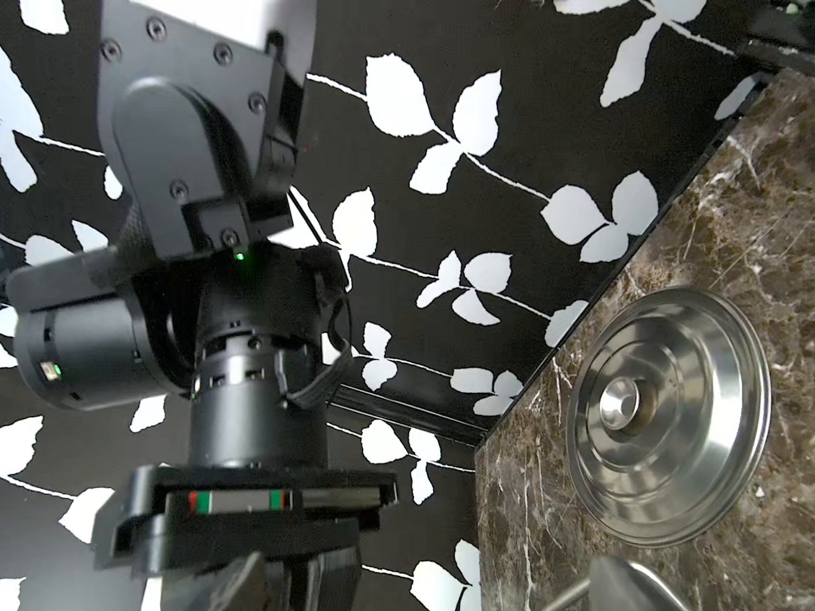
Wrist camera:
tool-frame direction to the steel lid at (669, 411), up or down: down
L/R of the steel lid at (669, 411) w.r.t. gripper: right
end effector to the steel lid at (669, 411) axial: 26.4 cm
